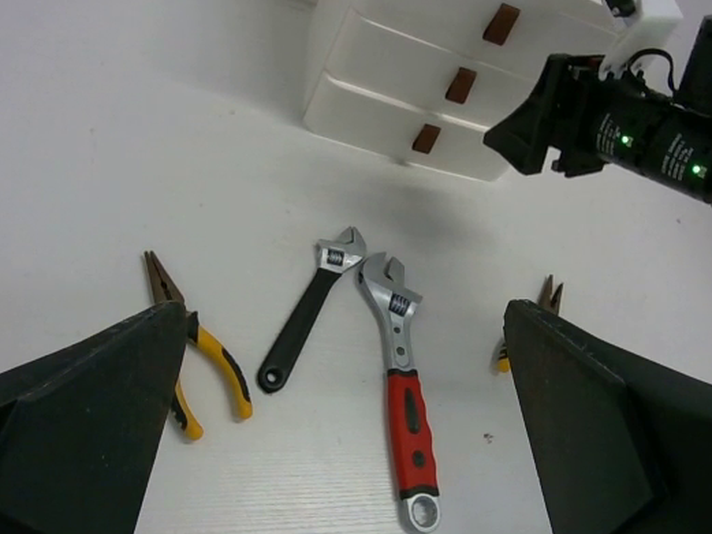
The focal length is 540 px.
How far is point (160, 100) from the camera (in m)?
0.540
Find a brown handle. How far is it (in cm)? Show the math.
Pixel: (504, 19)
Opposite edges: (492, 42), (510, 7)
Apparent size = √((510 - 492)² + (42 - 7)²) = 39 px
Actual size ≈ 3.4 cm
Depth = focal length · actual size / apparent size = 540 · 3.4 / 39 = 47.1 cm
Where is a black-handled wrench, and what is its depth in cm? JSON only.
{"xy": [340, 253], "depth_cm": 51.2}
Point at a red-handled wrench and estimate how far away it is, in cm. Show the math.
Pixel: (380, 276)
Opposite edges: (383, 253), (434, 527)
Apparent size = √((434 - 383)² + (527 - 253)²) = 279 px
Actual size ≈ 24.5 cm
Depth = focal length · actual size / apparent size = 540 · 24.5 / 279 = 47.4 cm
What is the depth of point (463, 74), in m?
0.540
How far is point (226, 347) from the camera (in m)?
0.432
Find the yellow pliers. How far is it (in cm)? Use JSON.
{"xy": [164, 290], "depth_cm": 42.9}
